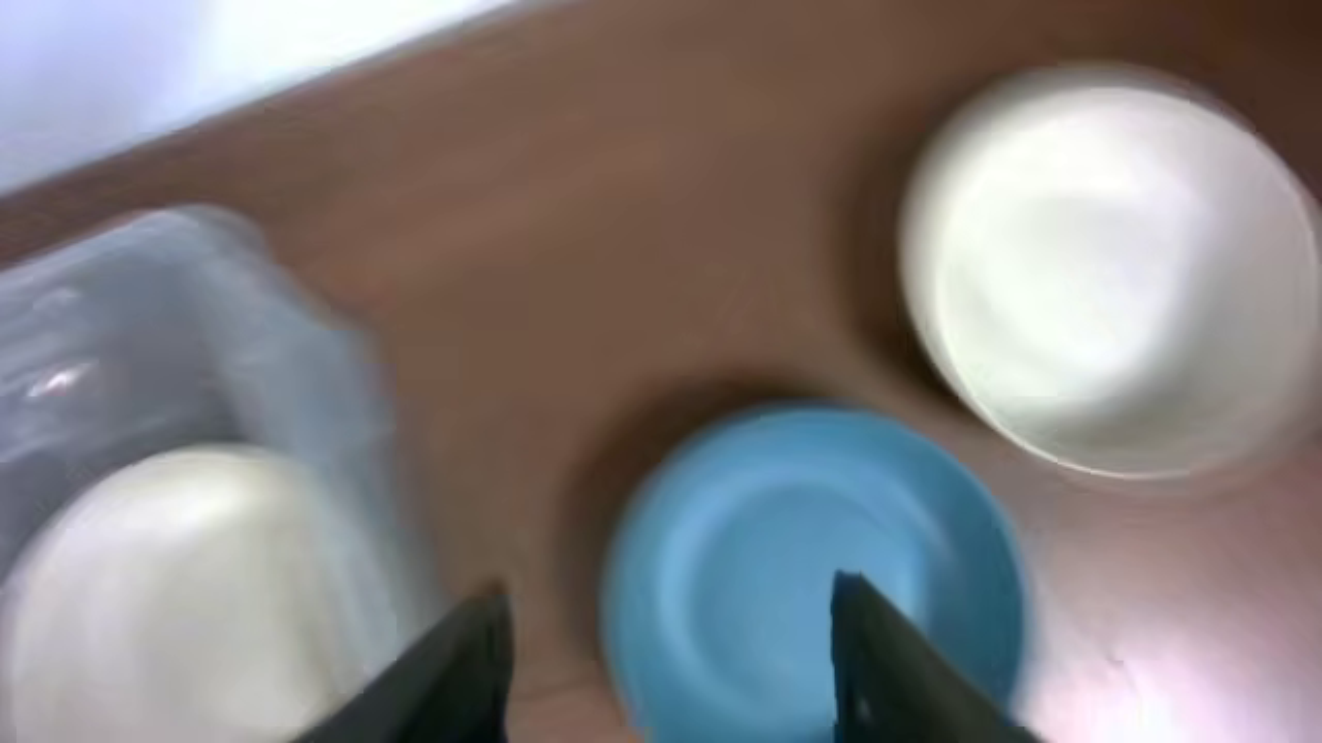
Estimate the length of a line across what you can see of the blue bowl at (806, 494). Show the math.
True size ≈ 20.1 cm
Edge pixels: (606, 573), (1021, 573)
Apparent size = 1021 − 606 = 415 px
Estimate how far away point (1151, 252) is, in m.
0.373
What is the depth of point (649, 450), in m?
0.376
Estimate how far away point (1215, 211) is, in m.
0.351
